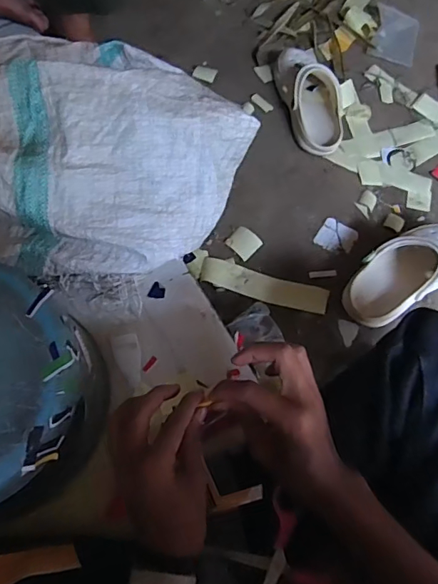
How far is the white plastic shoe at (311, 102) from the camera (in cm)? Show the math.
Edges: (289, 47), (328, 155)
Real size across the view ≈ 21.5 cm
Size in the image = √((328 − 289)² + (155 − 47)²) = 115 px
Focal length ≈ 490 px
Distance = focal length × real size ÷ size in the image = 490 × 21.5 ÷ 115 = 91.6 cm
